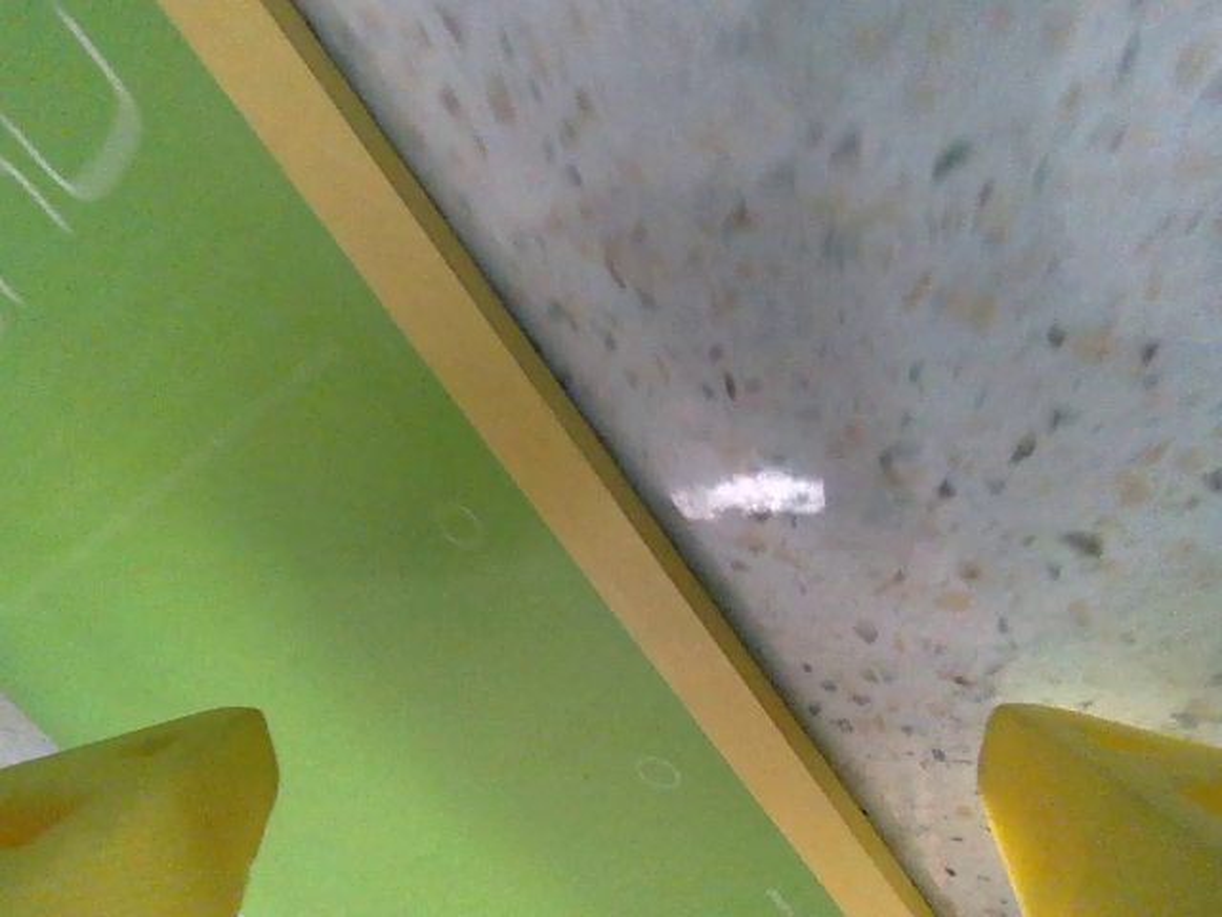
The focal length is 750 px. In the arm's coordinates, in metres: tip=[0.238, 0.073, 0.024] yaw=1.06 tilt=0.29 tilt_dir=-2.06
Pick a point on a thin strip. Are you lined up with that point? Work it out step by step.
Thin strip: pixel (575, 501)
Where the gripper would land: (649, 678)
Error right in the image ≈ -0.009 m
Error up in the image ≈ 0.027 m
Image right, in the arm's axes = (cos(yaw), sin(yaw)) = (cos(1.06), sin(1.06)) = (0.489, 0.872)
Image up, in the arm's axes = (-sin(yaw), cos(yaw)) = (-0.872, 0.489)
Move = error right × image right + error up × image up = -0.009 × (0.489, 0.872) + 0.027 × (-0.872, 0.489) = (-0.028, 0.005) m
Goal = tip + move = (0.238, 0.073) + (-0.028, 0.005) = (0.210, 0.078) m
Length of the move = √((-0.028)² + 0.005²) = 0.028 m
Lined up (within 0.02 m)? 0.028 ≥ 0.02, so no
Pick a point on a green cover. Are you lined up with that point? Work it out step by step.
Green cover: pixel (289, 575)
Where the gripper would land: (649, 678)
Error right in the image ≈ -0.058 m
Error up in the image ≈ 0.007 m
Image right, in the arm's axes = (cos(yaw), sin(yaw)) = (cos(1.06), sin(1.06)) = (0.489, 0.872)
Image up, in the arm's axes = (-sin(yaw), cos(yaw)) = (-0.872, 0.489)
Move = error right × image right + error up × image up = -0.058 × (0.489, 0.872) + 0.007 × (-0.872, 0.489) = (-0.034, -0.047) m
Goal = tip + move = (0.238, 0.073) + (-0.034, -0.047) = (0.204, 0.026) m
Length of the move = √((-0.034)² + (-0.047)²) = 0.058 m
Lined up (within 0.02 m)? 0.058 ≥ 0.02, so no
